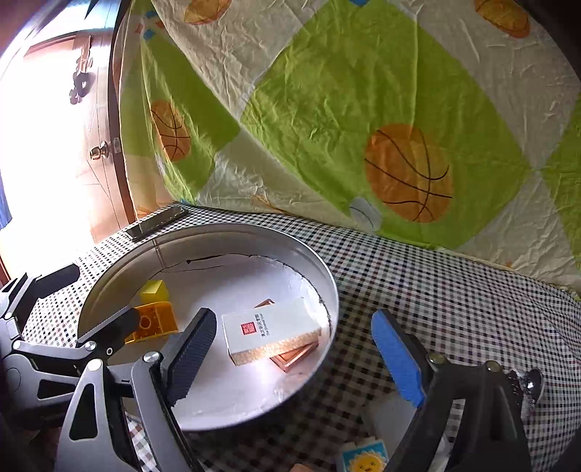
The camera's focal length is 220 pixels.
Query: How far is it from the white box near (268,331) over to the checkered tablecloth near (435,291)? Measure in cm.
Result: approx. 24.8 centimeters
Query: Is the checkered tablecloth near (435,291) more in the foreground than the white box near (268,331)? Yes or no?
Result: no
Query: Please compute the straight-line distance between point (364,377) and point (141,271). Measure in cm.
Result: approx. 30.3 centimeters
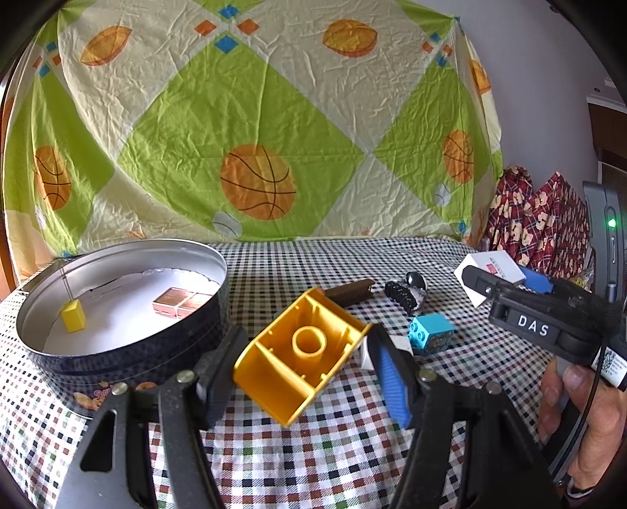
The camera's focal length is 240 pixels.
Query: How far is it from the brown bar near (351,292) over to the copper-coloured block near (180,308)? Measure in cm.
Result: approx. 20.6 centimeters
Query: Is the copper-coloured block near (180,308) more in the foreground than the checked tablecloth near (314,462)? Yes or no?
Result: no
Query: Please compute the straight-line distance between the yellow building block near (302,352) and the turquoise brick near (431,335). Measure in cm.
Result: approx. 17.9 centimeters
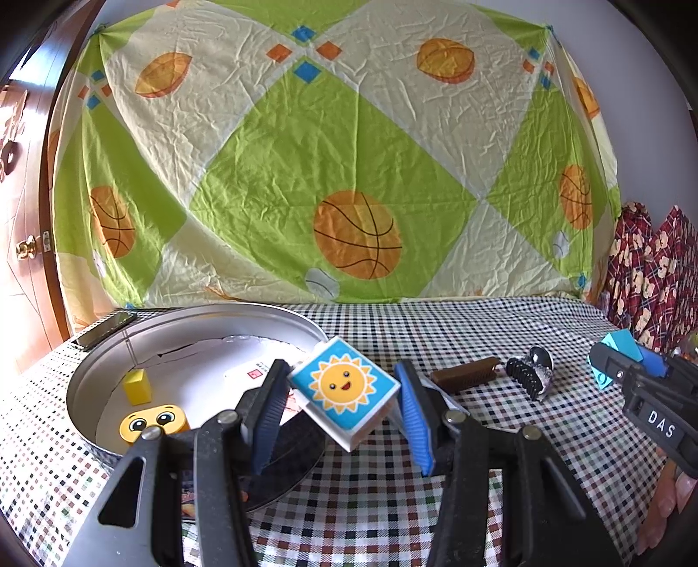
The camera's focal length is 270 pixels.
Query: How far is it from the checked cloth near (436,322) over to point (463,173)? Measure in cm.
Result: approx. 28.0 centimeters
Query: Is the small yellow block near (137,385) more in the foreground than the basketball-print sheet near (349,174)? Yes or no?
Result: yes
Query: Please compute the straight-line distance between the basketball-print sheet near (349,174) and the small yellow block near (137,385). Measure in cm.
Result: approx. 42.3 centimeters
